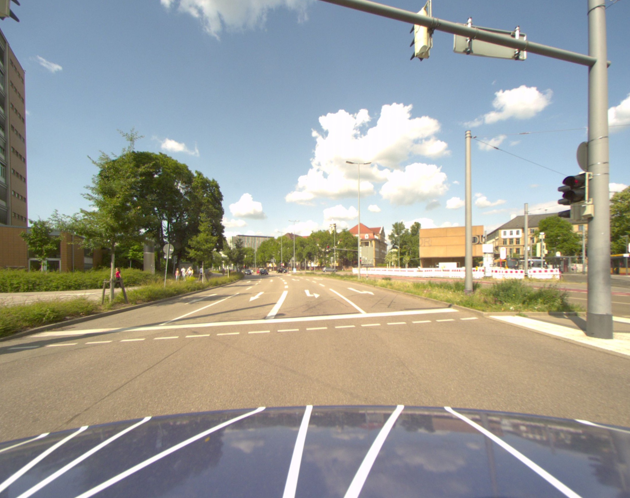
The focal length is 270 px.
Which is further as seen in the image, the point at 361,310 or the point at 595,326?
the point at 361,310

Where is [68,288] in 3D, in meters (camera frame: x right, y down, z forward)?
(-17.30, 2.81, 18.36)

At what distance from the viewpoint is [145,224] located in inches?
490

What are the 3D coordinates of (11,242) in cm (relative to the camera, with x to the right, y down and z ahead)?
(-2545, -52, 2217)

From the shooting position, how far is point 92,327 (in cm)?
813

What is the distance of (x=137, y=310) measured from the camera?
36.4 ft

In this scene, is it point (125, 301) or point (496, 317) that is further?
point (125, 301)

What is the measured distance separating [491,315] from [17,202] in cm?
6781

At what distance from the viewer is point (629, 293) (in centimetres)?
1464

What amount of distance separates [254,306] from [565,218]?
34.1 feet

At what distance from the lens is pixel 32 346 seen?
608 cm

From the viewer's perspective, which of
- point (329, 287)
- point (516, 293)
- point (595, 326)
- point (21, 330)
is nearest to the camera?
point (595, 326)

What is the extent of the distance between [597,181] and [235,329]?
8475 mm

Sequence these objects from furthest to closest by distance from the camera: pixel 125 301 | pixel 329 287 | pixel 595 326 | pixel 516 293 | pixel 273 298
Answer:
pixel 329 287, pixel 273 298, pixel 125 301, pixel 516 293, pixel 595 326

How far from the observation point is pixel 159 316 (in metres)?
9.80

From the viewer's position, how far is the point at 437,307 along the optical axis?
32.5 ft

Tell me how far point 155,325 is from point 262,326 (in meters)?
3.62

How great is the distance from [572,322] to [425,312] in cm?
372

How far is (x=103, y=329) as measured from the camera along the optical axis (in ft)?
25.4

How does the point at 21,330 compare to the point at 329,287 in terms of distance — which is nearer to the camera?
the point at 21,330

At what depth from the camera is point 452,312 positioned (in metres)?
8.85

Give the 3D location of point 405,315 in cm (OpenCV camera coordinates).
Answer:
(289, 216, 854)

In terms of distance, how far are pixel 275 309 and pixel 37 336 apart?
6886mm
